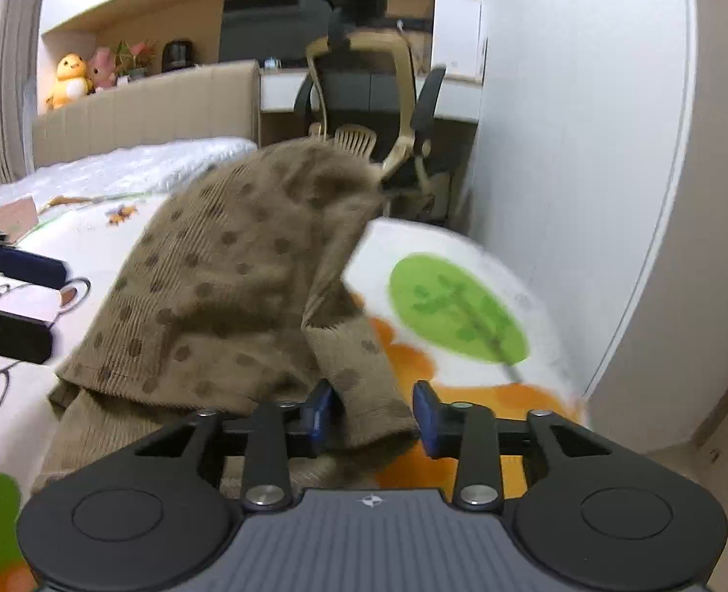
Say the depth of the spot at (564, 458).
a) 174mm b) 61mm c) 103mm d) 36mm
b) 61mm
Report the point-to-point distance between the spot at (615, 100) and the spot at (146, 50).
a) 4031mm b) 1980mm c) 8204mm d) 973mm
b) 1980mm
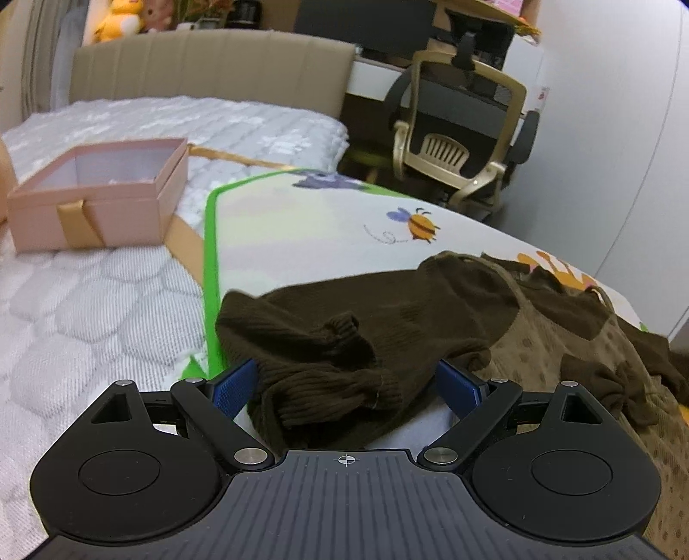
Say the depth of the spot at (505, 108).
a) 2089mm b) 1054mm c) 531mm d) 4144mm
b) 1054mm
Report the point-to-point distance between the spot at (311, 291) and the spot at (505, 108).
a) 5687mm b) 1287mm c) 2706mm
b) 1287mm
